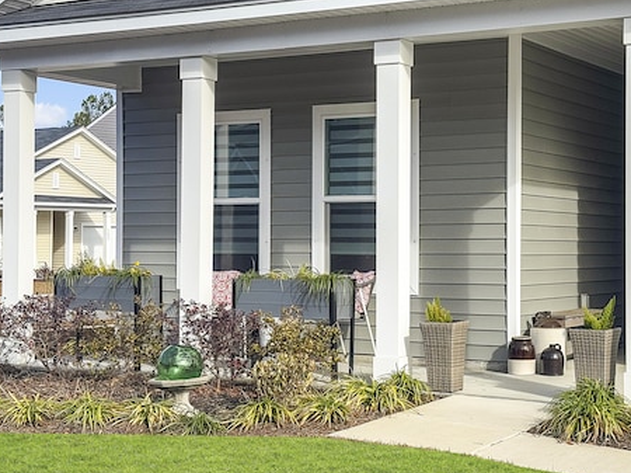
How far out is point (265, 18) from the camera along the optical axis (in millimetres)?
9712

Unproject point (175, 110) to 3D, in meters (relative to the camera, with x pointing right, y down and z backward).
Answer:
(-1.58, -1.43, -12.96)

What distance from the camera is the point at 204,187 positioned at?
10.4m

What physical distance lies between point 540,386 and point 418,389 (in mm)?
1370

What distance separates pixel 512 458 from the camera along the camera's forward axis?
706 cm

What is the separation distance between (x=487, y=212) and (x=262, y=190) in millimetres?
2615

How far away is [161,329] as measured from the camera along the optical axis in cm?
1023

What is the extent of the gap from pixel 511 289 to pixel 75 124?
62.6 m

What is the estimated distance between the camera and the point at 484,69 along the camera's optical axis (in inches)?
429

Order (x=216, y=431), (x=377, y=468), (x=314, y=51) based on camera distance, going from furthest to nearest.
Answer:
(x=314, y=51) > (x=216, y=431) > (x=377, y=468)

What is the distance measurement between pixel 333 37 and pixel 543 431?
3.85 metres

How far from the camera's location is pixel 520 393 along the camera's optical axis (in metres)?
9.45

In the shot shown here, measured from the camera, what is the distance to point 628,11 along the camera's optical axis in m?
8.32

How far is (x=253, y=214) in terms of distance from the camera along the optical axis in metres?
12.3

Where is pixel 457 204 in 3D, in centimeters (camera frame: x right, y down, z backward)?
(138, -31, -1100)

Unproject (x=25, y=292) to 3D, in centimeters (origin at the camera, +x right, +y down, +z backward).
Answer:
(-287, 55, -1142)

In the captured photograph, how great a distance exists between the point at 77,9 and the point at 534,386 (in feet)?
18.4

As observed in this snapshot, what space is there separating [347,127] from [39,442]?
529 cm

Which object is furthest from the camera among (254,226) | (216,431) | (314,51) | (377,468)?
(254,226)

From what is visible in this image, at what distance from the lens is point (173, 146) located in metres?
13.0

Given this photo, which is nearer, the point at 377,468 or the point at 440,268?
the point at 377,468

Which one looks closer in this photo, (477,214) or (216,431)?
(216,431)

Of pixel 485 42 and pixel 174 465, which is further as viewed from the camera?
pixel 485 42
